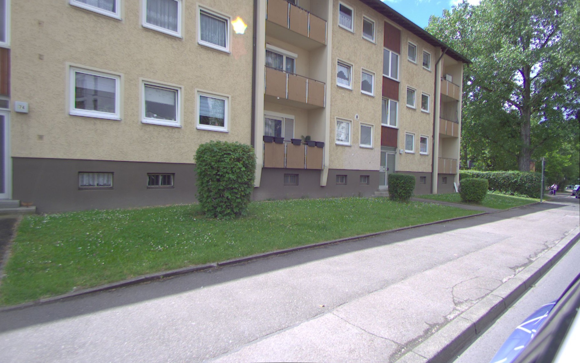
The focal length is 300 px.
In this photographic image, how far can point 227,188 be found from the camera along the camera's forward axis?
726 centimetres

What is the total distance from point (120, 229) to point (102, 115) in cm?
413

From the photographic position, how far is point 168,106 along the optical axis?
11.1m

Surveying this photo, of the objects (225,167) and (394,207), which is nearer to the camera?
(225,167)

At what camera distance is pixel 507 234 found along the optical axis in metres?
7.49

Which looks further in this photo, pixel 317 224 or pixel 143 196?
pixel 143 196

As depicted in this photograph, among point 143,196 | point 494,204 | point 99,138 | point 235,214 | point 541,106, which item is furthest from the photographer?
point 541,106

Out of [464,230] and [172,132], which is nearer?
[464,230]

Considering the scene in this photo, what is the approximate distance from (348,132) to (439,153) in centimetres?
1205

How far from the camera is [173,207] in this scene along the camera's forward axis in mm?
8425

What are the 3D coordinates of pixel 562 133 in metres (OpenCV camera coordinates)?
(23.77, -3.68, 25.74)

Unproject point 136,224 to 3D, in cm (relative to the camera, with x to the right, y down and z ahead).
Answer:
(-306, 91, 614)

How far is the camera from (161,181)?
31.6ft

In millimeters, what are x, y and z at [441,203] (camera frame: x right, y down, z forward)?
(7196, 1133, 13907)

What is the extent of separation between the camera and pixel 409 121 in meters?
18.7

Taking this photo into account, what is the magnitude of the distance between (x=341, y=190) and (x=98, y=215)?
1068 centimetres

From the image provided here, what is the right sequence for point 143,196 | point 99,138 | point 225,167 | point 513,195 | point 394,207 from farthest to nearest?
1. point 513,195
2. point 394,207
3. point 143,196
4. point 99,138
5. point 225,167

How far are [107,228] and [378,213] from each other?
24.6 ft

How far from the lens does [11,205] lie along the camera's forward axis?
23.4ft

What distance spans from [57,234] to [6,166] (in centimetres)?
371

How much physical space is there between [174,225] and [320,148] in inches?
337

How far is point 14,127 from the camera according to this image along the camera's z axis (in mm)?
7248

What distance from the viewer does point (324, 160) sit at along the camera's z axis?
543 inches
